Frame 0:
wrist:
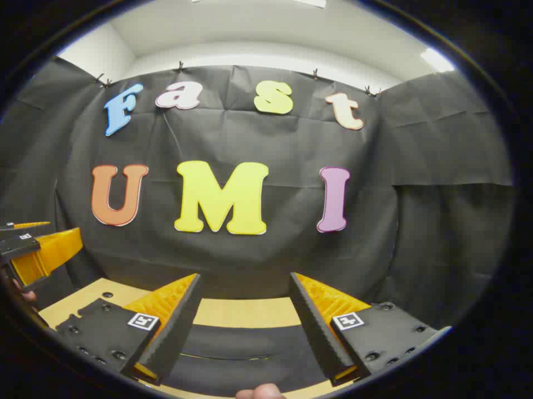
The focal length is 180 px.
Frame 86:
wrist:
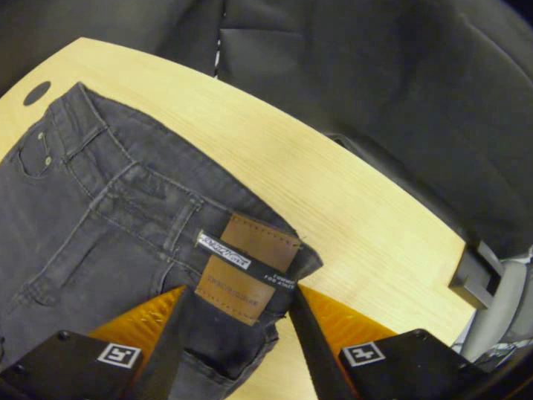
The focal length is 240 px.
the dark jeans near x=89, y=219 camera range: 0.131m.
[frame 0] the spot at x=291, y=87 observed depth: 0.782m.
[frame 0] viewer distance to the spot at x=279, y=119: 0.753m.
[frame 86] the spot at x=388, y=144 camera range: 0.976m.
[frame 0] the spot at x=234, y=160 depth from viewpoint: 0.695m.
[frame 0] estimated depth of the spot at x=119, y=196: 0.555m.
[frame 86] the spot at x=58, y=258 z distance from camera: 0.118m.
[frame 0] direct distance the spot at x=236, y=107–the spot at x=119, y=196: 0.691m.
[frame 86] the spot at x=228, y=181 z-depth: 0.157m.
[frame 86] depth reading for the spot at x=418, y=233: 0.164m.
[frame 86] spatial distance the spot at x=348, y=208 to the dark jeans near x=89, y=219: 0.184m.
